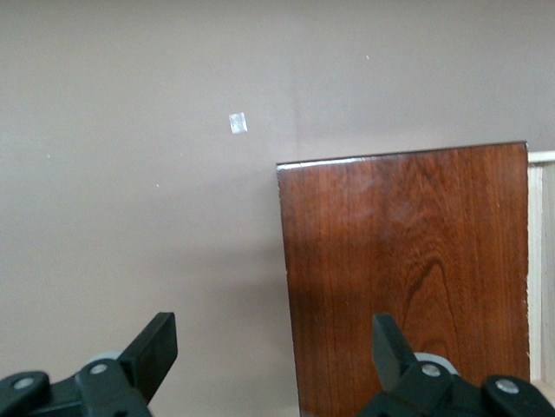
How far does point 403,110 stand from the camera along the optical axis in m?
0.54

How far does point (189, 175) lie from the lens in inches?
21.80

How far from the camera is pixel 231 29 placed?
1.730 feet

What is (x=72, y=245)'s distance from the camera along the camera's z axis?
0.57m

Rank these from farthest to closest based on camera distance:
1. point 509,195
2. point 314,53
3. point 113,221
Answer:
point 113,221 > point 314,53 > point 509,195

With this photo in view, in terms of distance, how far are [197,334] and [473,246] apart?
0.46 m

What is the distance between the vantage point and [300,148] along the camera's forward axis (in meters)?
0.55

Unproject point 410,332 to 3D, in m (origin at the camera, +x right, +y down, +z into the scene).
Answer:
(0.140, 0.128, 0.358)

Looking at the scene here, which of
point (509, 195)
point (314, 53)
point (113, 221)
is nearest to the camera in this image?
point (509, 195)

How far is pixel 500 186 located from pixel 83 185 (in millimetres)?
595

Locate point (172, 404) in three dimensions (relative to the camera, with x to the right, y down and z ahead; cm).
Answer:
(-19.5, 34.5, 60.0)

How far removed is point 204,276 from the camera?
0.57 m

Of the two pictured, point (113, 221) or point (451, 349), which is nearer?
point (451, 349)

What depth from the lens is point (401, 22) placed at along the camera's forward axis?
1.715 feet

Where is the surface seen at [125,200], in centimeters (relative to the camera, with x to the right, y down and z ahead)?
(-25.9, -2.0, 56.0)

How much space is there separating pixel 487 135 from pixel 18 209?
2.590 ft

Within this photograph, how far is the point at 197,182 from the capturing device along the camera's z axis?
1.821 feet

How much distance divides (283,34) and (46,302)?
604mm

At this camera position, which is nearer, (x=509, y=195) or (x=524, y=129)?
(x=509, y=195)

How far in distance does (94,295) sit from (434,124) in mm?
640

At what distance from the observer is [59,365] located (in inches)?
23.37

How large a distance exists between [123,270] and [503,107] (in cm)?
68.4

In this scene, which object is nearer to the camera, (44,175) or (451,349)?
(451,349)
